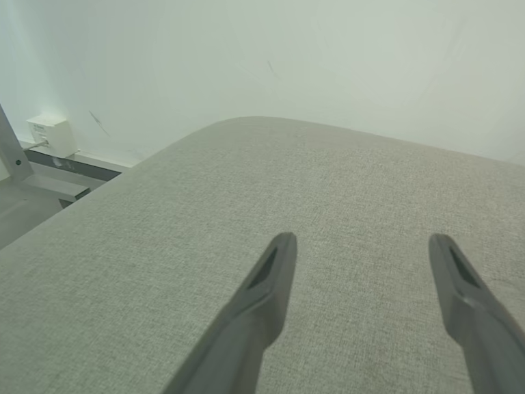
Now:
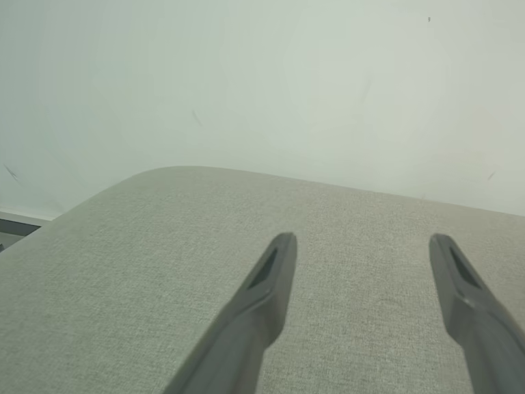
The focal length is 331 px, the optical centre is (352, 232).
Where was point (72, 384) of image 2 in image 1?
[157, 343]
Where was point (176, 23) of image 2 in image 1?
out of view
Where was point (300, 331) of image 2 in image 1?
[401, 308]
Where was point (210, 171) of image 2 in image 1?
[287, 121]
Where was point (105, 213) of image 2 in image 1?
[186, 159]
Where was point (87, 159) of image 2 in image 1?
[165, 107]
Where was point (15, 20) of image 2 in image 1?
out of view
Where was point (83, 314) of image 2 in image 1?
[167, 266]
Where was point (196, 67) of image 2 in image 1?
[275, 6]
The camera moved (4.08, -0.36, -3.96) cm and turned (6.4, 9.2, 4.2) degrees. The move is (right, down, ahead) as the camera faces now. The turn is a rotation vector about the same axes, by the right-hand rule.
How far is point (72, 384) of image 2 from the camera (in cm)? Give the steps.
Match in image 1: (157, 343)
Lens distortion: too large to triangulate
Depth ≈ 19.5 cm
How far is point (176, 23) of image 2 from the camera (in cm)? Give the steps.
Match in image 1: out of view, so can't triangulate
Depth ≈ 56.1 cm
